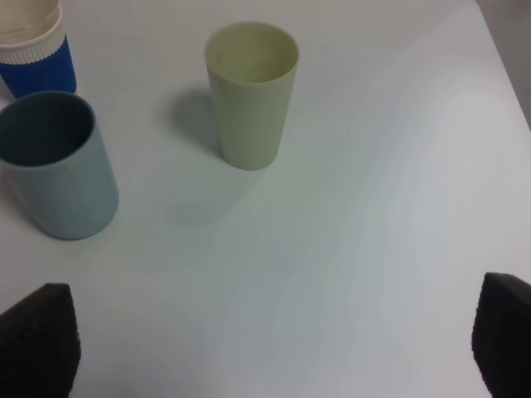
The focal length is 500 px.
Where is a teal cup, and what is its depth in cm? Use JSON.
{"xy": [58, 166], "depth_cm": 31.8}
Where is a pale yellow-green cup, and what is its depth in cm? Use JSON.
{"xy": [250, 94], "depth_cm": 35.9}
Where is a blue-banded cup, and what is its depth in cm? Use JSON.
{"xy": [33, 50], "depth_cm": 41.3}
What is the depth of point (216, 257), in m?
0.390
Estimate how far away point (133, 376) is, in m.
0.332
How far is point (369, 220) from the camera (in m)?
0.417
